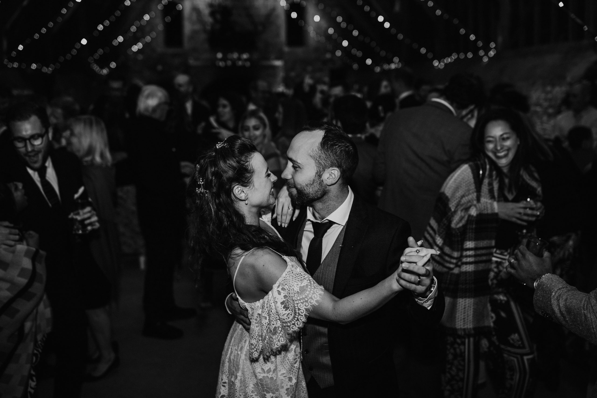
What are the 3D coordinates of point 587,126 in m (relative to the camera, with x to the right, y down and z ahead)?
(2.69, -0.68, 5.36)

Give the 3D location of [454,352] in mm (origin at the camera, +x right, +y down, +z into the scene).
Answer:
(745, 737, 2754)

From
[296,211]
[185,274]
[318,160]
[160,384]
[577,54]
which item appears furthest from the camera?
[577,54]

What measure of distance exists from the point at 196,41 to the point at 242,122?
15.1 m

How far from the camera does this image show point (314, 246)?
2.03 meters

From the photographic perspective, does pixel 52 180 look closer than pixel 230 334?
No

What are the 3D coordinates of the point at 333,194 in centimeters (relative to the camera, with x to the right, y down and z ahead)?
(12, -2, 203)

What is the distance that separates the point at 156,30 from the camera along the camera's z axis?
58.9ft

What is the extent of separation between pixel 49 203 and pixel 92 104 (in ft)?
14.8

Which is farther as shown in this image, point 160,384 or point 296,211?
point 160,384

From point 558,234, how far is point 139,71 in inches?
654

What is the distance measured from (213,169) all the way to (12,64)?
8.12 meters

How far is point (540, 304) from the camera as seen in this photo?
5.73 feet

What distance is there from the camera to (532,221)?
280cm

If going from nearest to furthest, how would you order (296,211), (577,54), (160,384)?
(296,211) → (160,384) → (577,54)

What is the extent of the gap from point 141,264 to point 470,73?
3.86 metres

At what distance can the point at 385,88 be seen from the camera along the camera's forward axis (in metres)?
6.41

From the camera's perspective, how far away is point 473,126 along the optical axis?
3.86 m

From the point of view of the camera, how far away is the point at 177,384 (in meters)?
3.49

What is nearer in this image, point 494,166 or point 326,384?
point 326,384

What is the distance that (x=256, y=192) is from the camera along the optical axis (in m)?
1.88

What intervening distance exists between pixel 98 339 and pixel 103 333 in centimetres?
6

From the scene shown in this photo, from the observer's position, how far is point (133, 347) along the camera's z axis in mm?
4020
